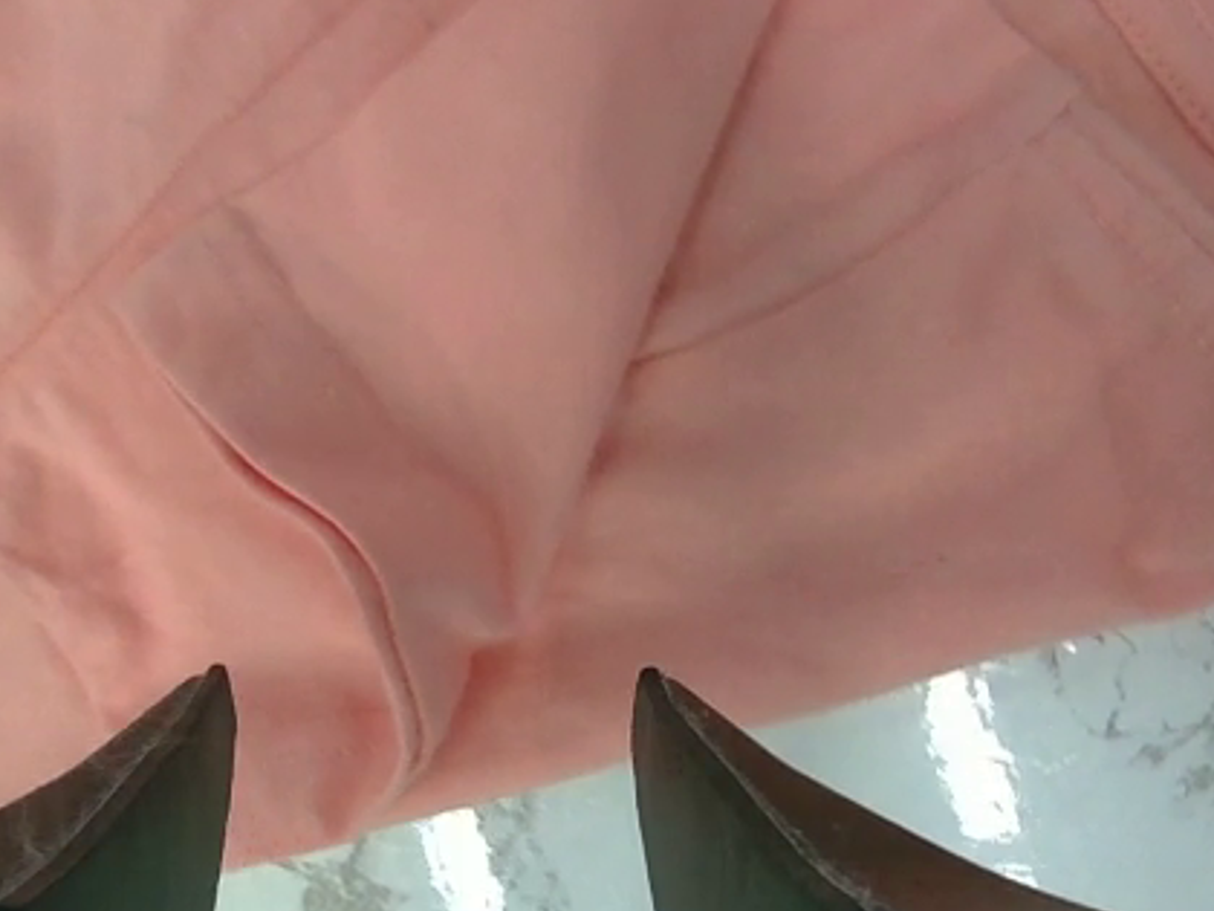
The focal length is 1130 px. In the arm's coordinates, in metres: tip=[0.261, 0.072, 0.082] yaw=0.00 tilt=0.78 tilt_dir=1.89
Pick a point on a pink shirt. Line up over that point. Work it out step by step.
Pink shirt: at (440, 290)
Where the gripper would land: (539, 611)
Error right in the image ≈ -0.018 m
Error up in the image ≈ 0.060 m
Image right, in the arm's axes = (cos(yaw), sin(yaw)) = (cos(0.00), sin(0.00)) = (1.000, 0.000)
Image up, in the arm's axes = (-sin(yaw), cos(yaw)) = (0.000, 1.000)
Move = error right × image right + error up × image up = -0.018 × (1.000, 0.000) + 0.060 × (0.000, 1.000) = (-0.018, 0.060) m
Target = tip + move = (0.261, 0.072) + (-0.018, 0.060) = (0.243, 0.132) m
Distance to move = √((-0.018)² + 0.060²) = 0.063 m
Lined up already (within 0.02 m)? 0.063 ≥ 0.02, so no
